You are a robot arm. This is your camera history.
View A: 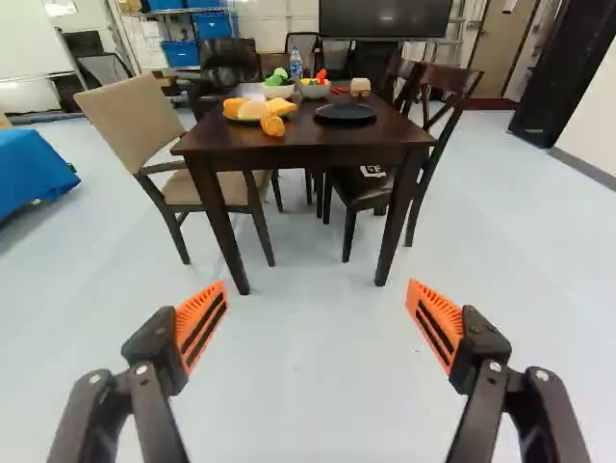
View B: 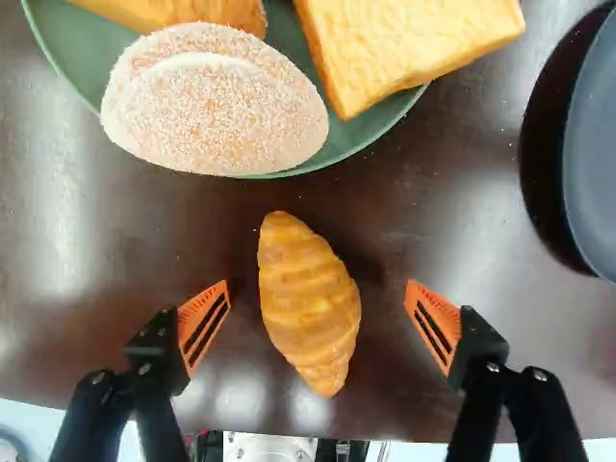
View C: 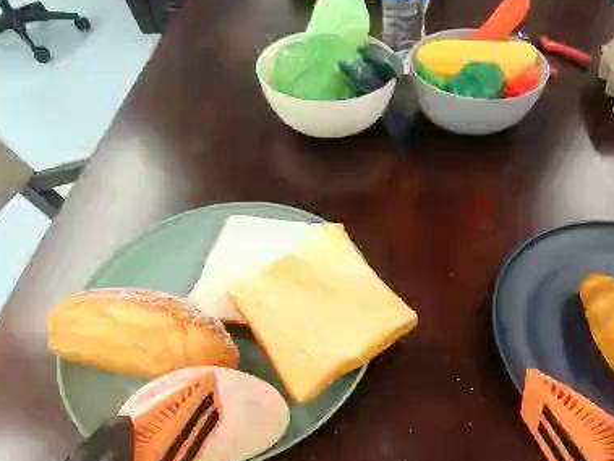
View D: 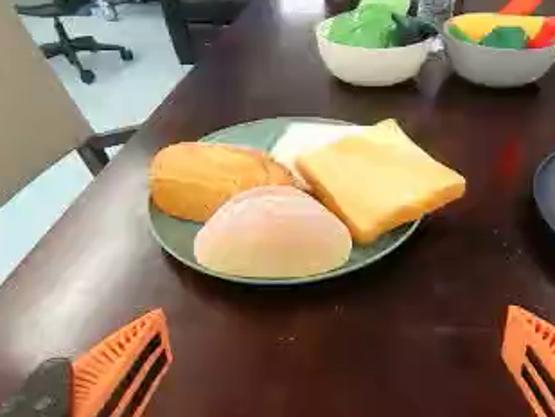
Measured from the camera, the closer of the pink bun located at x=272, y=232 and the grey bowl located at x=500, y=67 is the pink bun.
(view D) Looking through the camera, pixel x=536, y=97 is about 22 in away.
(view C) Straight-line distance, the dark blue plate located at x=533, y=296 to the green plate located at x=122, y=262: 15 in.
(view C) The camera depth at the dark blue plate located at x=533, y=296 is 12 in.
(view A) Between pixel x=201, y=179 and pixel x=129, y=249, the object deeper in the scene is pixel x=129, y=249.
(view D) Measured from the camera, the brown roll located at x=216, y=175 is 14 in away.
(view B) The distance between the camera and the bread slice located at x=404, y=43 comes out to 5 in.
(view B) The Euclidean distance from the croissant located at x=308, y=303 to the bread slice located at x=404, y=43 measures 6 in.
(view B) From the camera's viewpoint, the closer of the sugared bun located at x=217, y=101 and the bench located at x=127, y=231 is the sugared bun.
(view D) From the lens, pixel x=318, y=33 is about 23 in away.
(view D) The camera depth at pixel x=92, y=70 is 116 in.
